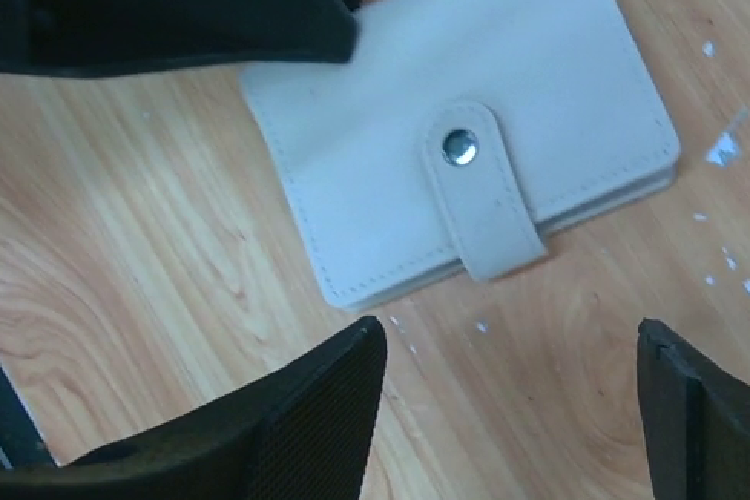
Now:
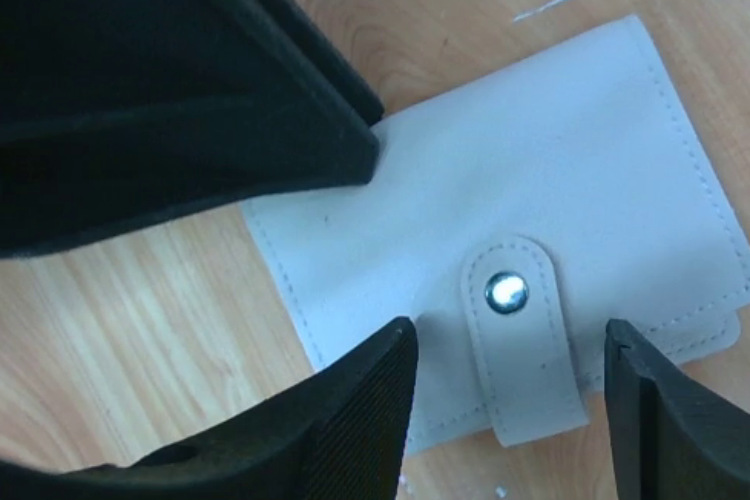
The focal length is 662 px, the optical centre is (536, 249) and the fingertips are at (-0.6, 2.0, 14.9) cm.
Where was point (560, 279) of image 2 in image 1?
[505, 134]
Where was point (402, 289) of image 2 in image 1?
[376, 151]
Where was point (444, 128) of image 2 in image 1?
[414, 15]
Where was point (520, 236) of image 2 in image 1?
[471, 100]
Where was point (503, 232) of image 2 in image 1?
[458, 98]
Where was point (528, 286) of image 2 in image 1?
[477, 139]
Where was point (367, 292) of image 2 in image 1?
[347, 153]
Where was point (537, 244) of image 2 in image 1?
[484, 105]
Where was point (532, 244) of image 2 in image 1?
[480, 105]
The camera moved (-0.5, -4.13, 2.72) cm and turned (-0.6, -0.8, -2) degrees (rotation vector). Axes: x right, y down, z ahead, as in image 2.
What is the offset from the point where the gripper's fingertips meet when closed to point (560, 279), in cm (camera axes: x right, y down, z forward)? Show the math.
Match in image 1: (505, 134)
Lens distortion: small
Without the rotation = (505, 134) rotated by (0.6, 0.8, 2) degrees = (518, 126)
Disparity in y = 126 - 279 = -153 px
Pixels from centre = 126 - 249 = -123 px
Depth = (focal length × move down - pixels from centre × move ahead) / disparity = (662 × (-4.13) - (-123) × 2.72) / (-153) = (-2734.06 - (-334.56)) / (-153) = -2399.5 / (-153) = 15.7 cm
Right of the camera = (x - centre x) × depth / focal length = (560 - 536) × 15.7 / 662 = 0.6 cm
Down from the camera = (y - centre y) × depth / focal length = (279 - 249) × 15.7 / 662 = 0.7 cm
Offset = (right, down, depth) - fingertips = (0.6, 0.7, 15.7) - (-0.6, 2.0, 14.9) = (1.2, -1.3, 0.8) cm
Between the fingers? maybe
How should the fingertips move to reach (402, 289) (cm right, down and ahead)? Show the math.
Match in image 1: (376, 151)
Lens distortion: small
Without the rotation = (376, 151) rotated by (0.6, 0.8, 2) degrees = (389, 139)
Disparity in y = 139 - 289 = -150 px
Pixels from centre = 139 - 249 = -110 px
Depth = (focal length × move down - pixels from centre × move ahead) / disparity = (662 × (-4.13) - (-110) × 2.72) / (-150) = (-2734.06 - (-299.2)) / (-150) = -2434.86 / (-150) = 16.2 cm
Right of the camera = (x - centre x) × depth / focal length = (402 - 536) × 16.2 / 662 = -3.3 cm
Down from the camera = (y - centre y) × depth / focal length = (289 - 249) × 16.2 / 662 = 1.0 cm
Offset = (right, down, depth) - fingertips = (-3.3, 1.0, 16.2) - (-0.6, 2.0, 14.9) = (-2.7, -1.0, 1.3) cm
Between the fingers? no
